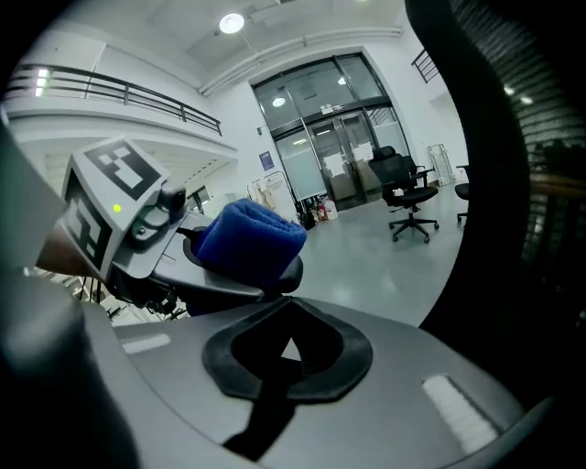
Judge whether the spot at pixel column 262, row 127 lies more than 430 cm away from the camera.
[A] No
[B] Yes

A

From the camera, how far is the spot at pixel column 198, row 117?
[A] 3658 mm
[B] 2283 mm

B

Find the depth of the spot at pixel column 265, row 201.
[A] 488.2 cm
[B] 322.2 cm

B

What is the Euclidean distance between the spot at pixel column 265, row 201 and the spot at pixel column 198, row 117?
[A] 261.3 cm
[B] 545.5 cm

A

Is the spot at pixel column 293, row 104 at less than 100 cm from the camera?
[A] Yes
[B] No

B

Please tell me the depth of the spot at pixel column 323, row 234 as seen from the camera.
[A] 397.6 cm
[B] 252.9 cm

B

